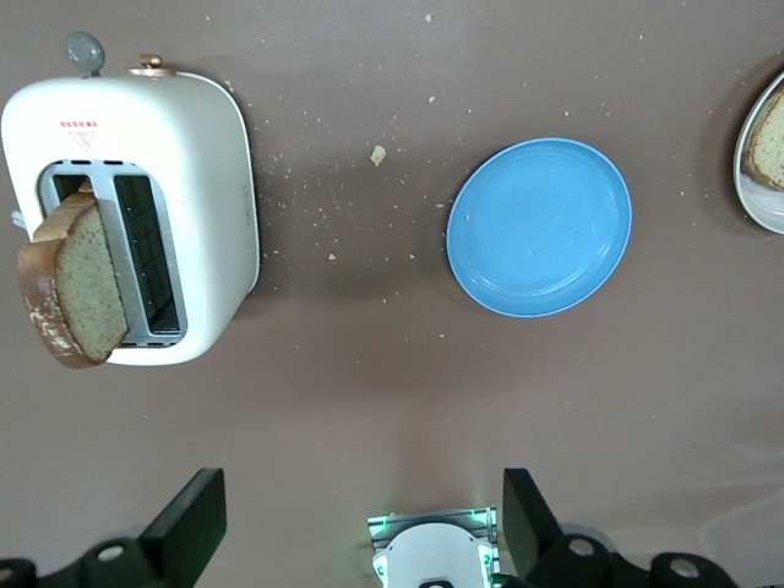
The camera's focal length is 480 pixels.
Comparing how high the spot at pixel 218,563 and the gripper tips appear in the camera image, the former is lower.
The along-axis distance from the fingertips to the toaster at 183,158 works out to 0.180 m.
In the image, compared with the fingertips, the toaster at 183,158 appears higher.
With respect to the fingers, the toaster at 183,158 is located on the left.
